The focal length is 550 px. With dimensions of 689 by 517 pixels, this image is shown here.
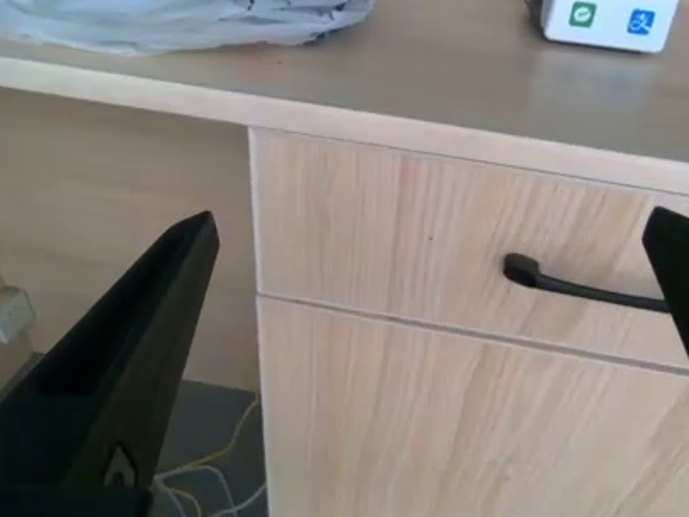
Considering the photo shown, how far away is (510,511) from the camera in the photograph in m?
0.481

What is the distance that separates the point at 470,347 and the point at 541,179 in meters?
0.130

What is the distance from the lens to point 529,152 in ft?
0.893

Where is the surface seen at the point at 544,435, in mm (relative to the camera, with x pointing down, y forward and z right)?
(133, 406, 151)

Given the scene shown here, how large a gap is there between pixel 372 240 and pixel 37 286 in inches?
39.39

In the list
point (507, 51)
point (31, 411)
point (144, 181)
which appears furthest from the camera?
point (144, 181)

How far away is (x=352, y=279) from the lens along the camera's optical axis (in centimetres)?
33.8

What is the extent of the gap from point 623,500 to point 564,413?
0.135 metres

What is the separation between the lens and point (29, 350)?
1.278 meters

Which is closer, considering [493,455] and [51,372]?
[51,372]

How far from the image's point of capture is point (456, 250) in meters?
0.310

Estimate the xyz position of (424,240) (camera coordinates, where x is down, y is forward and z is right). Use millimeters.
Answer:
(-10, 309, 46)

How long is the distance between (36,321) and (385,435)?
1009 mm

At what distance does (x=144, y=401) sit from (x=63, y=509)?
0.078 feet

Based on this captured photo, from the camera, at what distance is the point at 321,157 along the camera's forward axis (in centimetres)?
28.9

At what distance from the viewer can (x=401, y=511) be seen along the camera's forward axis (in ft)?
1.669

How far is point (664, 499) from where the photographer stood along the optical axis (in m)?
0.436

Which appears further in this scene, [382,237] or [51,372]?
[382,237]

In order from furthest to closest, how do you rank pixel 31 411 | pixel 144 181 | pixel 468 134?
pixel 144 181 → pixel 468 134 → pixel 31 411

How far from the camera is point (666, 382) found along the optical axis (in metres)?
0.352

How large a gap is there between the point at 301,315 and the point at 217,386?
915 millimetres

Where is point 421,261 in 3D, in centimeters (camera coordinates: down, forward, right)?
(0.2, 32.0, 4.5)
